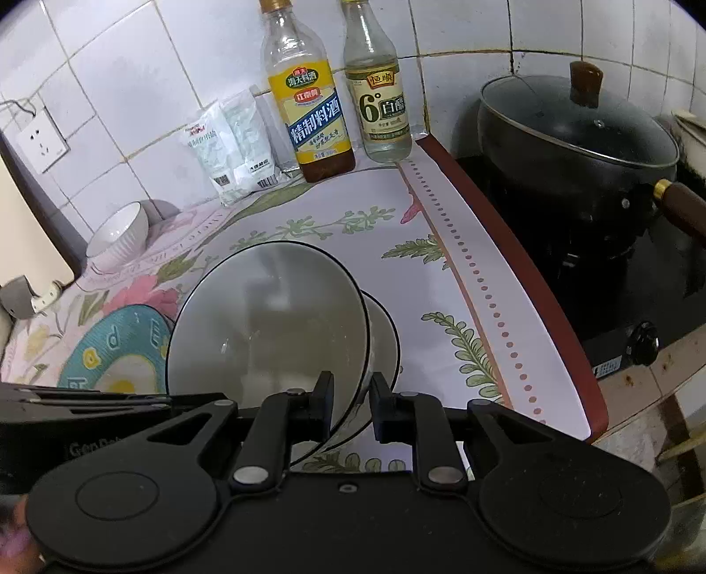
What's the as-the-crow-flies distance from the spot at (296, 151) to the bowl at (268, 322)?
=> Around 30.0 cm.
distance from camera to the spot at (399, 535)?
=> Around 4.3 cm.
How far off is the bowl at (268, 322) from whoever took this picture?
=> About 17.9 cm.
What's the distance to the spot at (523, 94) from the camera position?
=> The spot at (523, 94) sits about 31.1 cm away.
